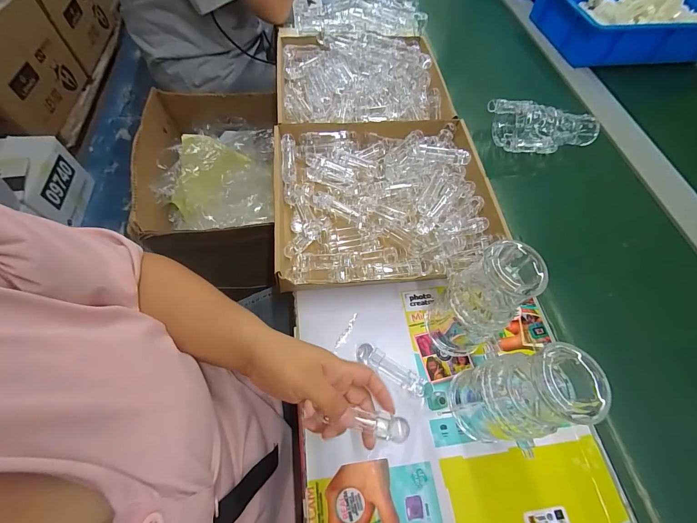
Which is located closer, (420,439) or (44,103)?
(420,439)

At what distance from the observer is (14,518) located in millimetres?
166

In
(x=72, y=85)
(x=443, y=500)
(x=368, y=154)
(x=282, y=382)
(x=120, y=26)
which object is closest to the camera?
(x=282, y=382)

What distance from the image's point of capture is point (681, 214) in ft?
2.08

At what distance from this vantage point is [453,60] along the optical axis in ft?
3.97

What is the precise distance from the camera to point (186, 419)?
0.835 ft

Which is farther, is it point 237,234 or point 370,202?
point 237,234

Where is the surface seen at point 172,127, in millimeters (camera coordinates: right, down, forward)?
(-451, -345, 817)

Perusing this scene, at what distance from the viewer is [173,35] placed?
770 mm

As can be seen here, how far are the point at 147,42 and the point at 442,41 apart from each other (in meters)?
1.00

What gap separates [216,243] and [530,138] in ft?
2.02

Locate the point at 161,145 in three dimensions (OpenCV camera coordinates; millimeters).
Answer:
(-456, -282, 776)

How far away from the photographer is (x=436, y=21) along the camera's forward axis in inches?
45.64

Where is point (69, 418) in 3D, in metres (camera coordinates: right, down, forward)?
(-0.165, 0.092, 0.189)

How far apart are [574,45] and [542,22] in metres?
0.14

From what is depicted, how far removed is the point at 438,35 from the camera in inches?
47.11

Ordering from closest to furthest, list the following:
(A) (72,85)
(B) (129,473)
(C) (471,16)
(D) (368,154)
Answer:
(B) (129,473) < (D) (368,154) < (C) (471,16) < (A) (72,85)

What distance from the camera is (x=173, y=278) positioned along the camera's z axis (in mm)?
351

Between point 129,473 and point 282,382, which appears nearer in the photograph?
point 129,473

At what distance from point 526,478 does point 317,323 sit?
28.7 centimetres

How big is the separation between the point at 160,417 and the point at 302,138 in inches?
17.21

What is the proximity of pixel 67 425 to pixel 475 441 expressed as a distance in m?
0.37

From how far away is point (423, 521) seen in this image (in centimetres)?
32.1
